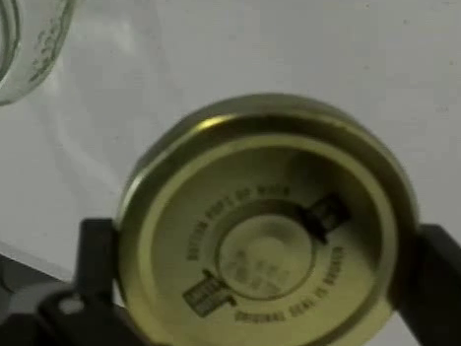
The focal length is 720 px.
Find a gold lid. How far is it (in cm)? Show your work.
Pixel: (267, 218)
Opposite edges: (118, 237), (412, 237)
Apparent size = 412 - 118 = 294 px
Real size ≈ 6.2 cm
Depth = focal length · real size / apparent size = 720 · 6.2 / 294 = 15.2 cm
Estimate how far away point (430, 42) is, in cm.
37.2
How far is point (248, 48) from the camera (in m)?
0.383
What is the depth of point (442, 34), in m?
0.369
